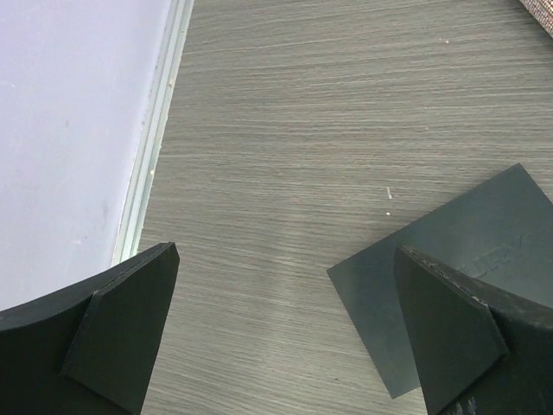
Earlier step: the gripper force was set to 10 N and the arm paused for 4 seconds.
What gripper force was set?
10 N

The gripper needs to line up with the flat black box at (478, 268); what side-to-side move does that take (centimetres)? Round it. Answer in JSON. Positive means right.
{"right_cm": 13}

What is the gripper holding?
The gripper isn't holding anything.

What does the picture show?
A robot gripper's two dark fingers are above a grey wood-grain surface with a flat dark rectangular object on it and a white panel along the left side.

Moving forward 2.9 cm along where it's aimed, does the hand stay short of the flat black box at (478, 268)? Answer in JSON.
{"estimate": true}

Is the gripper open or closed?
The gripper is open.

